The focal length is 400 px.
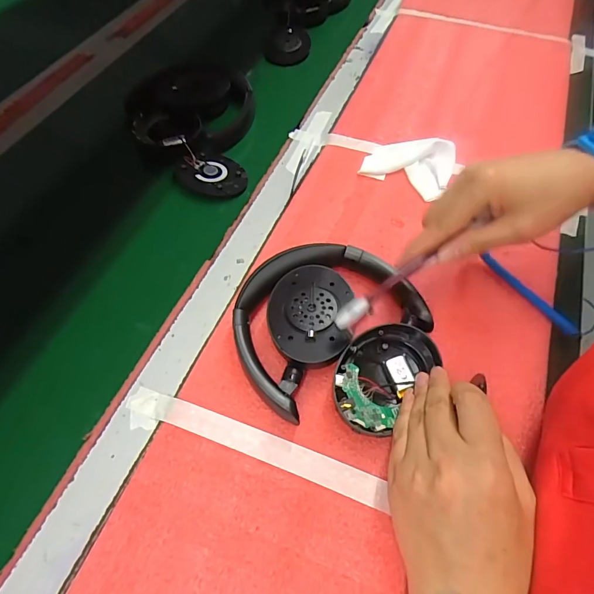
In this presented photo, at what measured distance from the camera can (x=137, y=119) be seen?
0.48 meters

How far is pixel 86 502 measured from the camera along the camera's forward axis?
28.0 centimetres

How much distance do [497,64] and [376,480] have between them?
0.63 m

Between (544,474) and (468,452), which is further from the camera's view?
(544,474)

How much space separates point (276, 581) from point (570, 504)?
0.578 ft

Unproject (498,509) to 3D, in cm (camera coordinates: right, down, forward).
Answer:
(10.1, 10.7, 20.0)

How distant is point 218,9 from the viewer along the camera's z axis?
0.66 meters

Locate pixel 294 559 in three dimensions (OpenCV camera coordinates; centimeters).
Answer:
(-0.1, 16.8, 25.4)

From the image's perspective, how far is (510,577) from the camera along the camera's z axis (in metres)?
0.20

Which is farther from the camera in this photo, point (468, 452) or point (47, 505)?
point (47, 505)

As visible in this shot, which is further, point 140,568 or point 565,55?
point 565,55

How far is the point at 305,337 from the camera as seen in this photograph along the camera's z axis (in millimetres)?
308

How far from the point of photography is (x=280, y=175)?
0.45m

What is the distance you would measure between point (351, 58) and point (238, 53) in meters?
0.23

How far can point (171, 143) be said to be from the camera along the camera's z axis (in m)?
0.45

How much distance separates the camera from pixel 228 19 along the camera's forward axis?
677 millimetres

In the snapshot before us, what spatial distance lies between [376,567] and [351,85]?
1.791 feet

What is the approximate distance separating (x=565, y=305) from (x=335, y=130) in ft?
1.02

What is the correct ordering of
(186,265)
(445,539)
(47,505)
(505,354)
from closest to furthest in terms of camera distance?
(445,539)
(47,505)
(505,354)
(186,265)

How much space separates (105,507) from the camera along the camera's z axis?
0.916 feet

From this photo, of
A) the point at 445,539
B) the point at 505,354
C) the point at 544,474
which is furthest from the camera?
the point at 505,354

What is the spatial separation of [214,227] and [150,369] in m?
0.16

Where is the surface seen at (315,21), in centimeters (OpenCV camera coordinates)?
(2.9, -42.8, 62.0)
